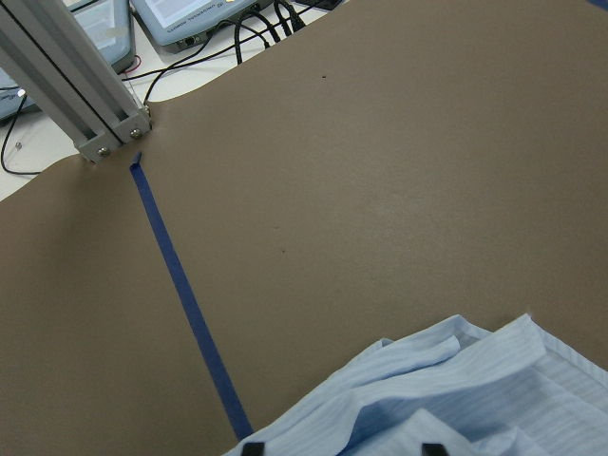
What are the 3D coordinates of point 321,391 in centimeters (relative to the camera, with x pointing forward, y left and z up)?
(24.0, -0.9, -9.0)

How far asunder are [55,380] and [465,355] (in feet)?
0.87

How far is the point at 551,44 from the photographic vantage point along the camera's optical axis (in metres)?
0.35

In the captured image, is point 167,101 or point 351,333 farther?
point 167,101

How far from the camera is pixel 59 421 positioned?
28.2cm

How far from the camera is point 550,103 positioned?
0.32 metres

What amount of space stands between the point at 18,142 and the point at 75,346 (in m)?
0.47

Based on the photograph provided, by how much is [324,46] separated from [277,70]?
0.05m

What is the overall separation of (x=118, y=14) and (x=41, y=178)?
0.42 m

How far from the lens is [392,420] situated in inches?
8.88

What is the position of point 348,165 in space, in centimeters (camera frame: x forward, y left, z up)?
(33.4, -3.3, 4.6)

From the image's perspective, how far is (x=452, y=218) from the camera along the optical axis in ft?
0.95

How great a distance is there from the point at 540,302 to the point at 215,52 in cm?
55.5

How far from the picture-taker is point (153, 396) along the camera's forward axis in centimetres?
27.5

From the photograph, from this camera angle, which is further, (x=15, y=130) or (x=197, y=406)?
(x=15, y=130)

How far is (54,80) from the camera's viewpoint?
0.34m

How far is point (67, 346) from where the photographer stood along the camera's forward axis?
31.1cm

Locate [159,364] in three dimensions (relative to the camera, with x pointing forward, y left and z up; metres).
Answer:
(0.286, 0.095, -0.090)

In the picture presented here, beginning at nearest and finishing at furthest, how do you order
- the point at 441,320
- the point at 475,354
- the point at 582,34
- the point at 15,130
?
the point at 475,354, the point at 441,320, the point at 582,34, the point at 15,130

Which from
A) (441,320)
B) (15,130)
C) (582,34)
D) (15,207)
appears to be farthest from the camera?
(15,130)

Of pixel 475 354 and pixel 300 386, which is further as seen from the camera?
pixel 300 386

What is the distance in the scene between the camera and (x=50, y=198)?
1.312 feet

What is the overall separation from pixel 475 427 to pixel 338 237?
13.9 cm
